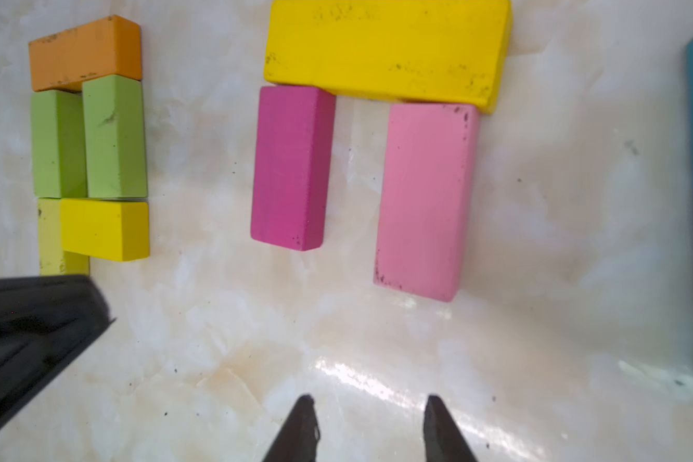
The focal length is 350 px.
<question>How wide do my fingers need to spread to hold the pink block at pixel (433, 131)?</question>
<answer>About 0.029 m across.</answer>
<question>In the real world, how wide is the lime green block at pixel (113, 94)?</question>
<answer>About 0.031 m across.</answer>
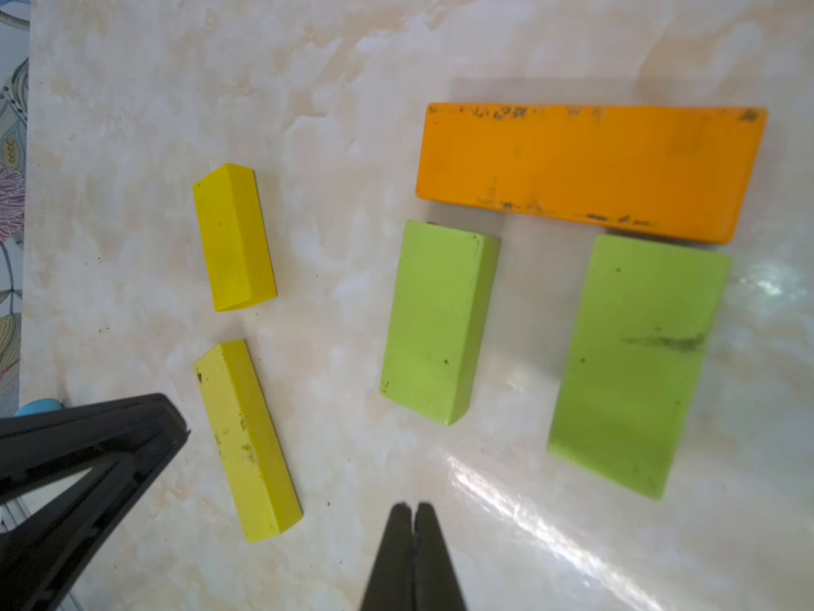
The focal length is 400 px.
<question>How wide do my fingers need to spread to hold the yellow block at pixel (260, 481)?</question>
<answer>About 0.030 m across.</answer>
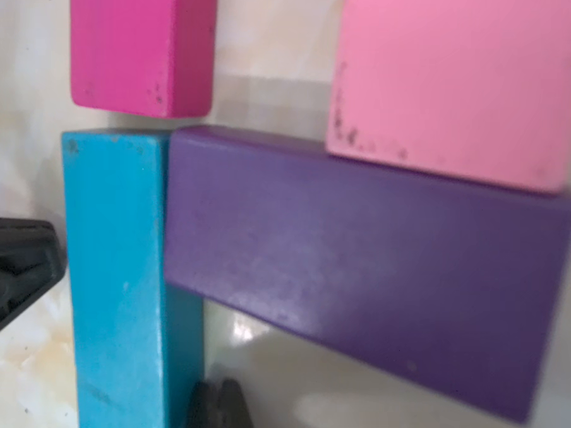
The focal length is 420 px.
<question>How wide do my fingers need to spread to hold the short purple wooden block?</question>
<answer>About 0.028 m across.</answer>
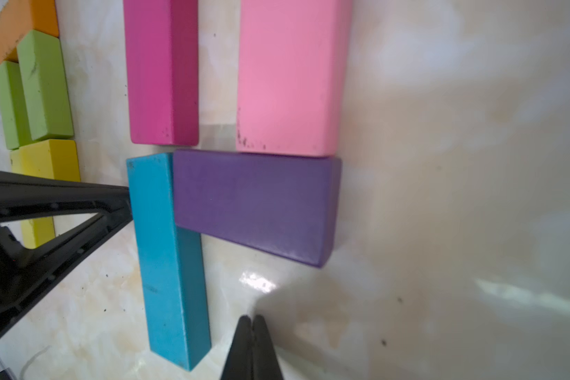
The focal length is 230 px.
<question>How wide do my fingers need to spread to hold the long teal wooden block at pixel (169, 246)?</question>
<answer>About 0.030 m across.</answer>
